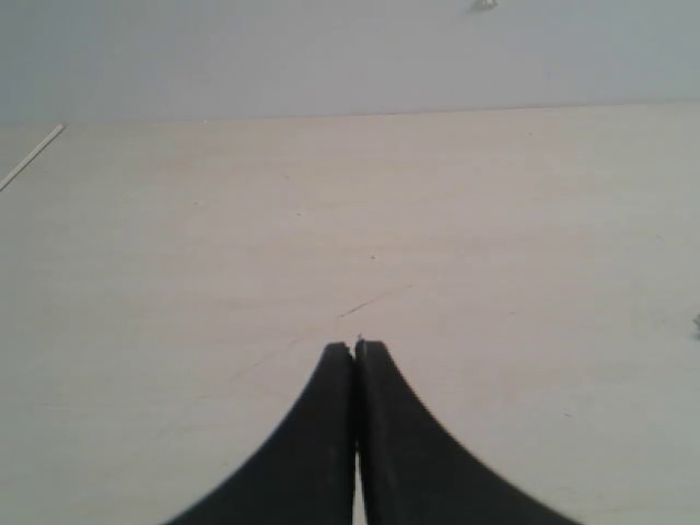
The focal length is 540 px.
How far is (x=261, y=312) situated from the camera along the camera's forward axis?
1.265 ft

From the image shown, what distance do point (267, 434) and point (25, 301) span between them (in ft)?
0.75

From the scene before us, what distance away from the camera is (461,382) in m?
0.33

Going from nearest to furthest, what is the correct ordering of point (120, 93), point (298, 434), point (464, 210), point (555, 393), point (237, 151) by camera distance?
point (298, 434), point (555, 393), point (464, 210), point (237, 151), point (120, 93)

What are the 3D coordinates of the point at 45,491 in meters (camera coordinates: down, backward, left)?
(0.132, -0.282, 0.157)

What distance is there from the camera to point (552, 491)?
272 millimetres

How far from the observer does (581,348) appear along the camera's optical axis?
0.35m

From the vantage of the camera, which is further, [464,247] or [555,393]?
[464,247]

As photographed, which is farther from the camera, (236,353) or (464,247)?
(464,247)

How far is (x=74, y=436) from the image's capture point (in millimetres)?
308

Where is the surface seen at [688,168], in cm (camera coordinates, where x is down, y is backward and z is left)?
(-6.7, -52.8, -33.0)

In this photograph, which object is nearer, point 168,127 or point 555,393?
point 555,393

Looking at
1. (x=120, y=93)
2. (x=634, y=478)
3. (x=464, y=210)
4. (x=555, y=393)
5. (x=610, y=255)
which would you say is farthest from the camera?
(x=120, y=93)

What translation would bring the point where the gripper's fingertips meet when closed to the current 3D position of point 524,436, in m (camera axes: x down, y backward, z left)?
(0.077, -0.178, -0.095)

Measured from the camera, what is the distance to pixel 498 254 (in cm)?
43.0

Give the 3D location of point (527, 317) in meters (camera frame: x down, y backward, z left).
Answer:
(0.055, -0.371, -0.123)

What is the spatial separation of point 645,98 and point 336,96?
377 millimetres

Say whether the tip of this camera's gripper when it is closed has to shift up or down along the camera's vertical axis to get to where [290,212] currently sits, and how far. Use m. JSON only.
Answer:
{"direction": "up", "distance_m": 0.055}

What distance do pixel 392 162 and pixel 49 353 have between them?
356mm

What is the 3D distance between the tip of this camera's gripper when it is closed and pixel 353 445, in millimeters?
25

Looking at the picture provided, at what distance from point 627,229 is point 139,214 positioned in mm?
427

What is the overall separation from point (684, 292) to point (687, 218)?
104 mm

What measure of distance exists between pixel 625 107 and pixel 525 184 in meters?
0.24

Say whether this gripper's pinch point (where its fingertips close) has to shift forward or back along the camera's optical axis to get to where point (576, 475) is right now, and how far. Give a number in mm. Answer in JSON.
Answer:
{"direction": "forward", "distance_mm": 159}

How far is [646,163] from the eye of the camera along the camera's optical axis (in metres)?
0.54

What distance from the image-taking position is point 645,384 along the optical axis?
1.061 feet

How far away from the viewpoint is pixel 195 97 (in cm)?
66.4
